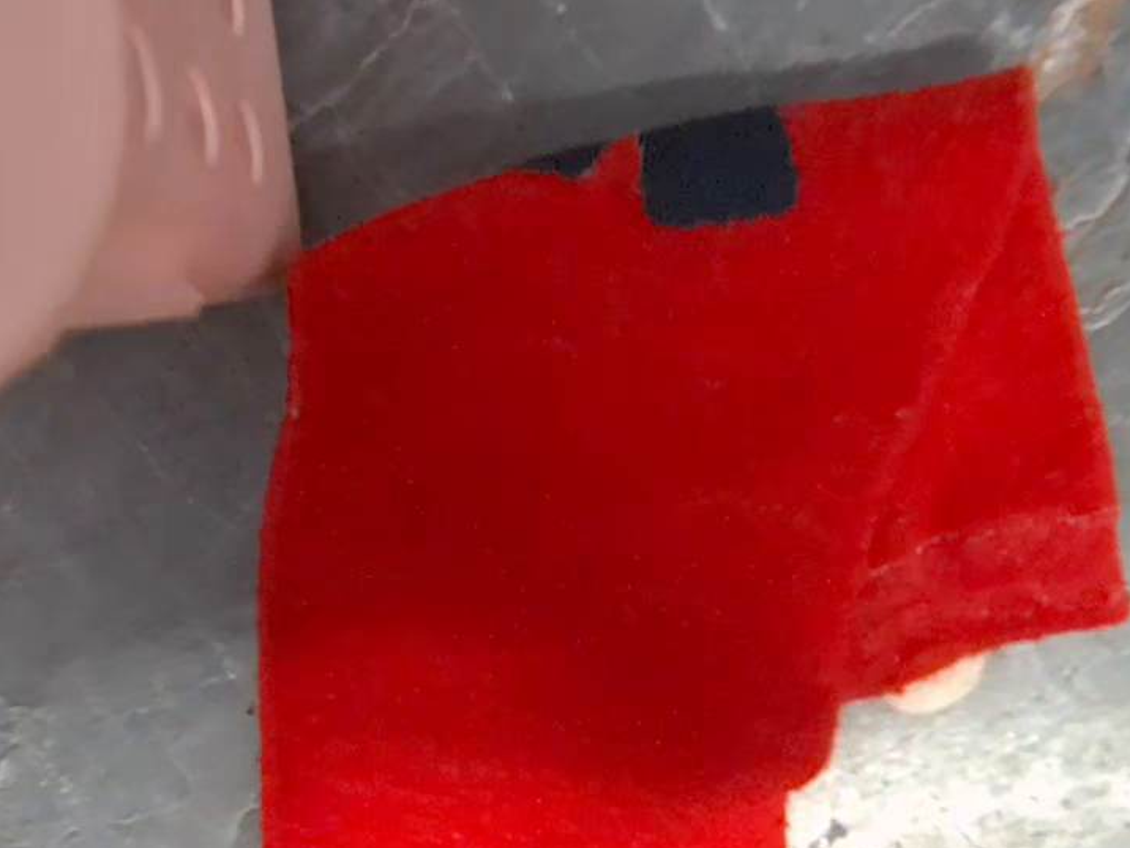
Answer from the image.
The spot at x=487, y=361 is 0.016 m above the table.
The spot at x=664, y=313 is 0.017 m above the table.
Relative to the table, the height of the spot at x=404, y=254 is 0.017 m.
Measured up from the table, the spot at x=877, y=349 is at 0.017 m.
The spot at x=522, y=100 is 0.000 m above the table.
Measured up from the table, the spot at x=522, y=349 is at 0.016 m.
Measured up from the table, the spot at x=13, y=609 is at 0.000 m.
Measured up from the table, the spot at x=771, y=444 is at 0.017 m.
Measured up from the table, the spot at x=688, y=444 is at 0.016 m.
